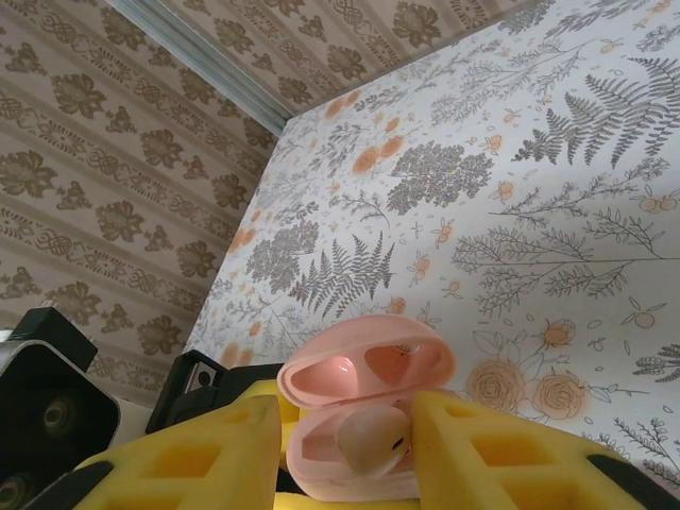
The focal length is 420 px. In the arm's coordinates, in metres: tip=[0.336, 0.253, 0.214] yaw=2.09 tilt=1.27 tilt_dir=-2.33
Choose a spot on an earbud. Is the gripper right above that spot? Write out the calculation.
Earbud: at (374, 436)
Where the gripper would land: (348, 412)
Error right in the image ≈ 0.006 m
Error up in the image ≈ -0.006 m
Image right, in the arm's axes = (cos(yaw), sin(yaw)) = (cos(2.09), sin(2.09)) = (-0.496, 0.868)
Image up, in the arm's axes = (-sin(yaw), cos(yaw)) = (-0.868, -0.496)
Move = error right × image right + error up × image up = 0.006 × (-0.496, 0.868) + (-0.006) × (-0.868, -0.496) = (0.002, 0.008) m
Target = tip + move = (0.336, 0.253) + (0.002, 0.008) = (0.338, 0.261) m
Length of the move = √(0.002² + 0.008²) = 0.008 m
Lined up (within 0.02 m)? 0.008 < 0.02, so yes
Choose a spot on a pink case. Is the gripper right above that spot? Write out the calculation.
Pink case: at (369, 360)
Where the gripper would land: (348, 412)
Error right in the image ≈ 0.002 m
Error up in the image ≈ 0.015 m
Image right, in the arm's axes = (cos(yaw), sin(yaw)) = (cos(2.09), sin(2.09)) = (-0.496, 0.868)
Image up, in the arm's axes = (-sin(yaw), cos(yaw)) = (-0.868, -0.496)
Move = error right × image right + error up × image up = 0.002 × (-0.496, 0.868) + 0.015 × (-0.868, -0.496) = (-0.014, -0.006) m
Target = tip + move = (0.336, 0.253) + (-0.014, -0.006) = (0.322, 0.247) m
Length of the move = √((-0.014)² + (-0.006)²) = 0.015 m
Lined up (within 0.02 m)? 0.015 < 0.02, so yes
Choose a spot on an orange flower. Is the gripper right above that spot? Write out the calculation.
Orange flower: at (494, 385)
Where the gripper would land: (348, 412)
Error right in the image ≈ -0.046 m, ignoring height (the point only appears right of the landing spot because of the viewpoint)
Error up in the image ≈ 0.081 m
Image right, in the arm's axes = (cos(yaw), sin(yaw)) = (cos(2.09), sin(2.09)) = (-0.496, 0.868)
Image up, in the arm's axes = (-sin(yaw), cos(yaw)) = (-0.868, -0.496)
Move = error right × image right + error up × image up = -0.046 × (-0.496, 0.868) + 0.081 × (-0.868, -0.496) = (-0.047, -0.080) m
Target = tip + move = (0.336, 0.253) + (-0.047, -0.080) = (0.289, 0.173) m
Length of the move = √((-0.047)² + (-0.080)²) = 0.093 m
Lined up (within 0.02 m)? 0.093 ≥ 0.02, so no
